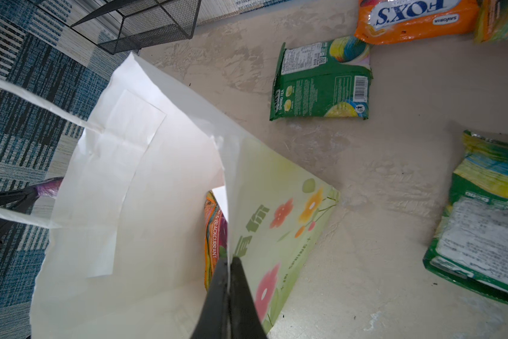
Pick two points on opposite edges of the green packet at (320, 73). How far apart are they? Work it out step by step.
Physical span ≈ 12.1 cm
Edge pixels: (320, 42), (321, 116)
Span in pixels = √((321 - 320)² + (116 - 42)²) = 74 px
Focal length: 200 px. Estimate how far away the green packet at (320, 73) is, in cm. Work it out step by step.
Distance = focal length · physical span / span in pixels = 200 · 12.1 / 74 = 32.7 cm
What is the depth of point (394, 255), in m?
0.247
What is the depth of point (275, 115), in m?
0.346
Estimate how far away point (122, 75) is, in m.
0.143
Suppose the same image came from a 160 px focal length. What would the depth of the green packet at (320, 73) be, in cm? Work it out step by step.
Distance = focal length · physical span / span in pixels = 160 · 12.1 / 74 = 26.2 cm
